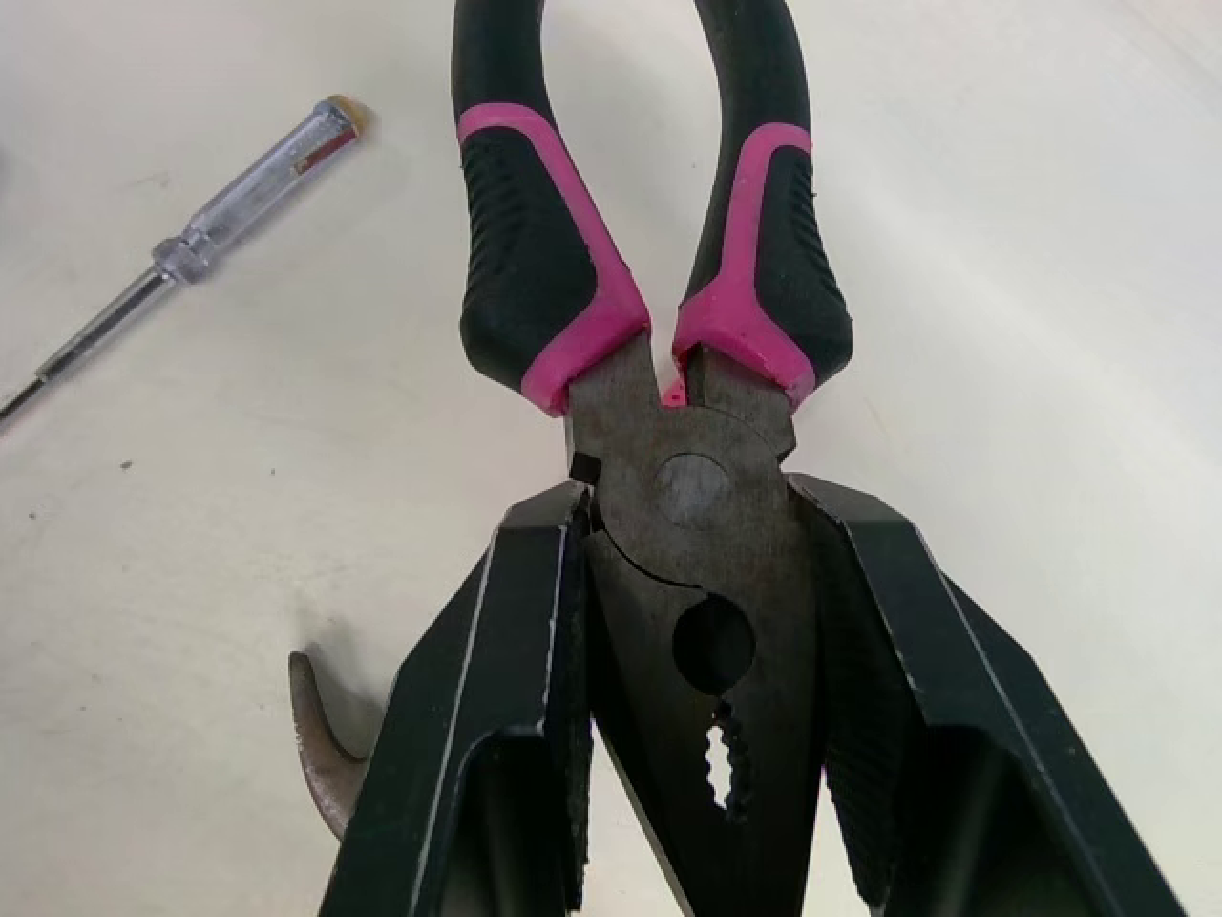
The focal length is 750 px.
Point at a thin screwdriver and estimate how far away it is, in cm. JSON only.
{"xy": [184, 258], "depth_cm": 19.2}
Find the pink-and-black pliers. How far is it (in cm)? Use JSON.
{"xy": [694, 597], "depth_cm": 7.9}
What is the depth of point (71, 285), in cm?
18.4
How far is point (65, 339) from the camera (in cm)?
18.1
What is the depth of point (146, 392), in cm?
18.3
